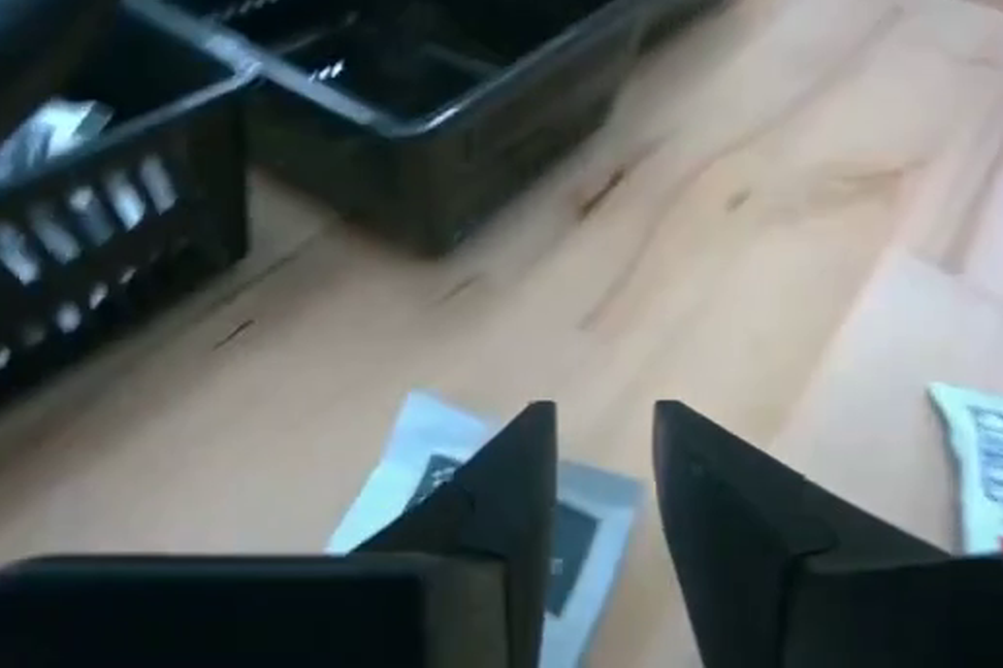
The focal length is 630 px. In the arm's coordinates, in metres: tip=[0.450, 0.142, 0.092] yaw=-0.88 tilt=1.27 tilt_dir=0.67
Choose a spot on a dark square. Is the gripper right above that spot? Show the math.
Dark square: pixel (577, 533)
Spot straight below the gripper: (593, 528)
Gap right in the image ≈ -0.003 m
Gap up in the image ≈ -0.001 m
Image right, in the arm's axes = (cos(yaw), sin(yaw)) = (cos(-0.88), sin(-0.88)) = (0.637, -0.771)
Image up, in the arm's axes = (-sin(yaw), cos(yaw)) = (0.771, 0.637)
Move = gap right * image right + gap up * image up = -0.003 * (0.637, -0.771) + (-0.001) * (0.771, 0.637) = (-0.003, 0.002) m
Goal = tip + move = (0.450, 0.142) + (-0.003, 0.002) = (0.447, 0.144) m
Distance to move = sqrt((-0.003)^2 + 0.002^2) = 0.004 m
Lined up (within 0.02 m)? 0.004 < 0.02, so yes
